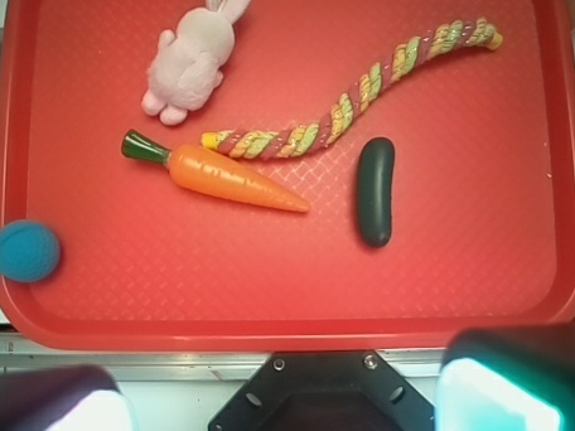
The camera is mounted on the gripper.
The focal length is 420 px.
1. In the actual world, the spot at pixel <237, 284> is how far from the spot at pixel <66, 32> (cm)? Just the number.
22.4
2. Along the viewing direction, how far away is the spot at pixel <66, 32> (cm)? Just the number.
30.4
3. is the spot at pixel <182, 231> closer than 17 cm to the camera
Nope.
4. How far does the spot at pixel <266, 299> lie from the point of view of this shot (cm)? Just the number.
28.2
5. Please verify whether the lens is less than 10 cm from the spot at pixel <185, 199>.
Nope.
